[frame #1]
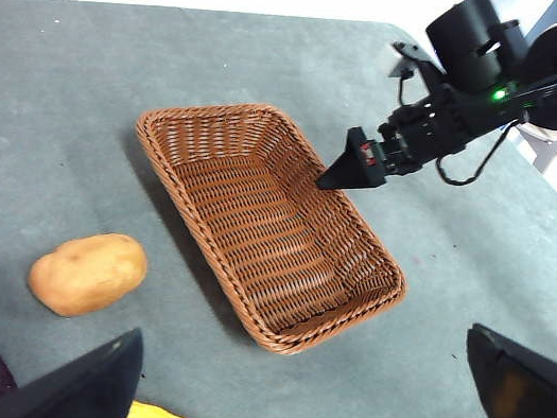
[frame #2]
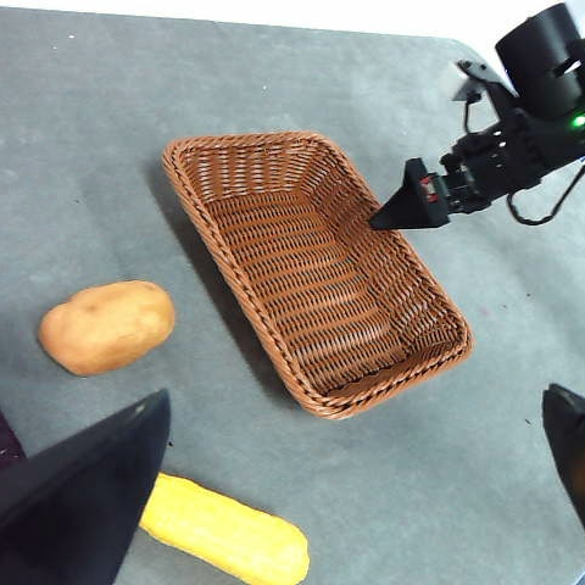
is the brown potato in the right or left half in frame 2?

left

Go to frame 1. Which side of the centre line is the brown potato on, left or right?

left

